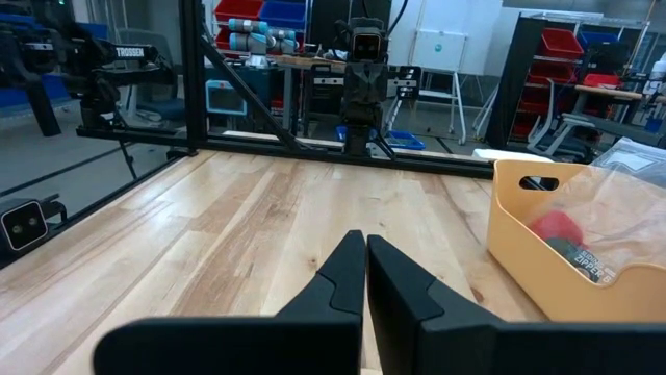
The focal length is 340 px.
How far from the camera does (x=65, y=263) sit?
0.356 meters

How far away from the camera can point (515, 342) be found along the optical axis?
35mm

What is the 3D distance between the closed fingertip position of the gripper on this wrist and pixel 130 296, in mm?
308

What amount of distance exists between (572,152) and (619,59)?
4.822 ft

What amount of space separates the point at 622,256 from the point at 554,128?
136.59 inches

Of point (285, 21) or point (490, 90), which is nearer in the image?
point (285, 21)

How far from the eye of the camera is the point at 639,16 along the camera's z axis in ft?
13.160

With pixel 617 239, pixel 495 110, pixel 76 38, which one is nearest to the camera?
pixel 617 239

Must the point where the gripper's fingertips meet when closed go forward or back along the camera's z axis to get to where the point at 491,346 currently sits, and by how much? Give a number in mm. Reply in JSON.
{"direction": "back", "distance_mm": 72}

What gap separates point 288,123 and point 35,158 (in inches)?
85.03

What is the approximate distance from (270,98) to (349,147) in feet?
6.171

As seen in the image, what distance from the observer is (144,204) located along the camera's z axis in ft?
1.614

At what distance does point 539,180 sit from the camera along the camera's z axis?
0.479 m

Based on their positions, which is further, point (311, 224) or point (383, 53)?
point (383, 53)

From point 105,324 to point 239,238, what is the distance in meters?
0.173

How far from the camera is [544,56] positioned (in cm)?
386.2

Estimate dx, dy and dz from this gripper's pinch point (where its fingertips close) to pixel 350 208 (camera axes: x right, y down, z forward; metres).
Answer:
(0.014, 0.012, 0.434)

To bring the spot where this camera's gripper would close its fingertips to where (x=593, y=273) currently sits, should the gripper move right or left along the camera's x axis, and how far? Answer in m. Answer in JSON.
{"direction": "right", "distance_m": 0.251}

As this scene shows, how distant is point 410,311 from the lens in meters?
0.062

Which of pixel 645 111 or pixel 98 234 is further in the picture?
pixel 645 111

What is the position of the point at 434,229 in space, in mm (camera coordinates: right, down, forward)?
(149, 59, 502)

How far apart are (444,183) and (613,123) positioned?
3321mm

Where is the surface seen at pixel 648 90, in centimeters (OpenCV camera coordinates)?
(246.5, -78.4, 261.6)

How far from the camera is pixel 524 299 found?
14.54 inches

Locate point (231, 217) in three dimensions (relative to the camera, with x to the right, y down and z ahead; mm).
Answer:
(-149, 39, 483)

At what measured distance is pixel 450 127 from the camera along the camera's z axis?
4.895 m

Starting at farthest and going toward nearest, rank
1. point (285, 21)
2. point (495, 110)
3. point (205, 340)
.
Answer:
point (495, 110), point (285, 21), point (205, 340)
